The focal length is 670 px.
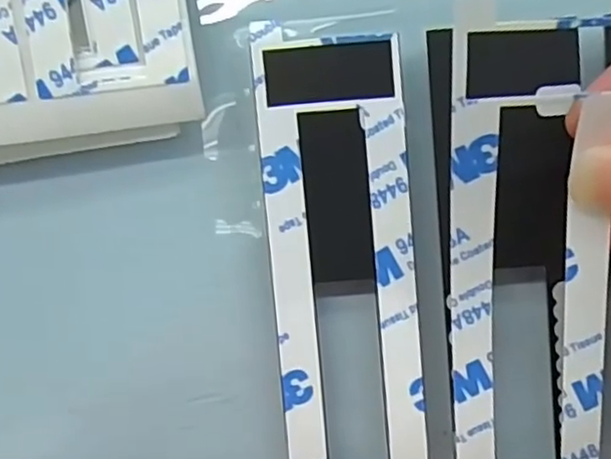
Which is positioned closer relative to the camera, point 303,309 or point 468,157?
point 468,157

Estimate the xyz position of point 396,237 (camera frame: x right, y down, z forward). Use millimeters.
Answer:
(17, 2, 128)

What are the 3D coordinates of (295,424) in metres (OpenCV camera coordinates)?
(-0.002, 0.038, 0.132)

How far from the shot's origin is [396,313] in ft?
0.42

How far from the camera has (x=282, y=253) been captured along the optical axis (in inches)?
5.09

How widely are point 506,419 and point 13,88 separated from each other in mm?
115

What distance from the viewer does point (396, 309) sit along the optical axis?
0.13 m

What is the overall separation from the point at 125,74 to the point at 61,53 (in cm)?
1.1

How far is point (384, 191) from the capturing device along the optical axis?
12.8 cm

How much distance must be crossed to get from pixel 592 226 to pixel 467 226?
2.2cm

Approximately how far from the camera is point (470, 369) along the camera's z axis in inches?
4.95

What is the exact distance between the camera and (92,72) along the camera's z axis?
0.12 meters

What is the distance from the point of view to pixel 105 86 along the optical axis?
0.12m

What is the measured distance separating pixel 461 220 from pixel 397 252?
0.02 m

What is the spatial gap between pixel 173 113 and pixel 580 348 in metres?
0.09

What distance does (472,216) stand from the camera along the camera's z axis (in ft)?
0.38

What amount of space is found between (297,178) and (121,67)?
0.123ft

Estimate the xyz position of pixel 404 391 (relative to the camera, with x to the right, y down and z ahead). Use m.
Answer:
(0.019, 0.032, 0.130)

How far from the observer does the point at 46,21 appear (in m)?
0.12
